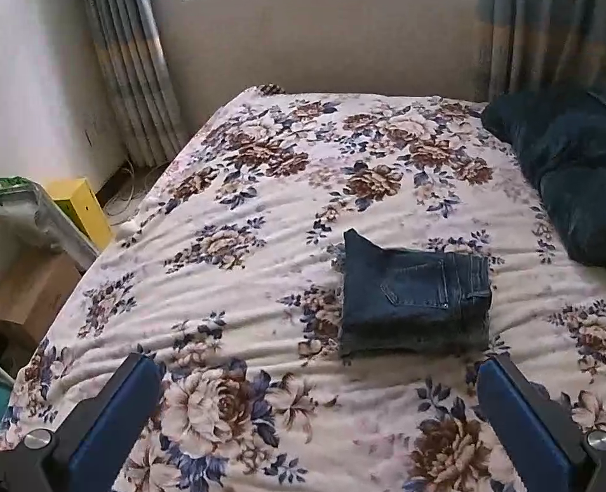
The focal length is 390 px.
Operator: The dark blue jeans @ [415, 304] is less than 45 centimetres from camera, true?
a. Yes
b. No
Robot: b. No
Operator: How much deeper does the point at [246, 358] sit in the image than the floral bed @ [249, 421]?
a. 18.0 centimetres
b. 8.5 centimetres
Robot: b. 8.5 centimetres
Operator: Quick one: depth of the point at [216, 73]?
a. 51.6 centimetres
b. 165.4 centimetres
c. 28.8 centimetres
d. 92.4 centimetres
Robot: b. 165.4 centimetres
Operator: How far are the point at [246, 358] and the yellow box @ [78, 209] from each other?
a. 76.0 centimetres
b. 52.8 centimetres
c. 109.4 centimetres
Robot: c. 109.4 centimetres
Operator: What's the depth to the point at [486, 69]?
a. 62.2 centimetres
b. 125.1 centimetres
Robot: b. 125.1 centimetres
Operator: Give the depth of the cardboard box @ [27, 288] relative to the camera.
a. 25.5 centimetres
b. 239.2 centimetres
c. 113.4 centimetres
d. 53.8 centimetres
Robot: c. 113.4 centimetres
Operator: So is the yellow box @ [78, 209] further from the camera than 70 centimetres, would you say?
a. No
b. Yes
Robot: b. Yes
